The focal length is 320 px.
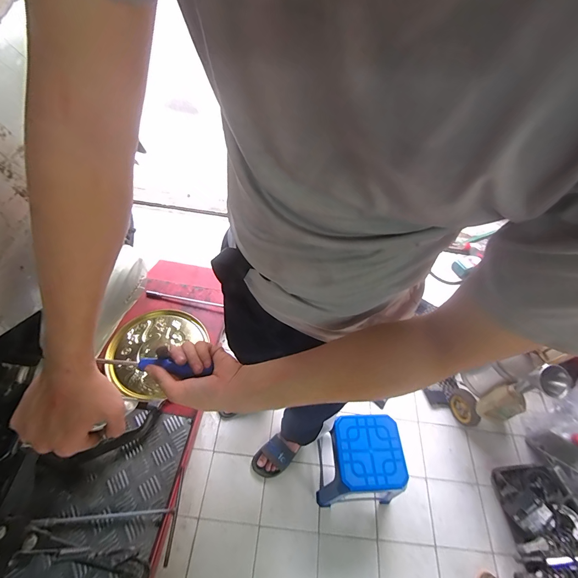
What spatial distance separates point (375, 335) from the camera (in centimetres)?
34.9

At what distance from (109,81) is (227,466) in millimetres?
1145

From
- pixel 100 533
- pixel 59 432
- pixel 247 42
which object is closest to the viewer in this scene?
pixel 247 42

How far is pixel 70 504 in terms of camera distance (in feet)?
2.066

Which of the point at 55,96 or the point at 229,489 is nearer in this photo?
the point at 55,96

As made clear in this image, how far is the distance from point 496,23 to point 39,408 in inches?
18.58

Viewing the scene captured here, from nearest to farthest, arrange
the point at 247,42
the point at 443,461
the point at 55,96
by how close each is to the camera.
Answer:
the point at 247,42
the point at 55,96
the point at 443,461

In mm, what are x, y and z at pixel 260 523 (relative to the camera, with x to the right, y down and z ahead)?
(-89, 740, 994)

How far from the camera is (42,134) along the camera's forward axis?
24.7cm

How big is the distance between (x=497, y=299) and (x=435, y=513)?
115.3 cm

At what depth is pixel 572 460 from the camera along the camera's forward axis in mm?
1115

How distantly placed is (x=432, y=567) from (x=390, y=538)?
0.437 feet

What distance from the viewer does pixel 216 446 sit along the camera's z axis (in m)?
1.121

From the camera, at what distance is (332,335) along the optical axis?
1.417ft

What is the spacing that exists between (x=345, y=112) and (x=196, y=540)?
46.80 inches

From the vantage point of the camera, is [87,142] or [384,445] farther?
[384,445]

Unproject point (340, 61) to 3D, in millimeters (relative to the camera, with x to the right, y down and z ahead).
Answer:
(30, -132, 182)

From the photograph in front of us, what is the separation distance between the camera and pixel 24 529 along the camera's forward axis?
16.29 inches

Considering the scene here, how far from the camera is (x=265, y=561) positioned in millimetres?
936

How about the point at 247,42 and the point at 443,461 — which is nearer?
the point at 247,42

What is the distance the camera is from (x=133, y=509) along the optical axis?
0.639 metres

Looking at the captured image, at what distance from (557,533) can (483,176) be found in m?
1.291

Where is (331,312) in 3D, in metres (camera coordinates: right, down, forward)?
(0.055, 0.030, 0.405)
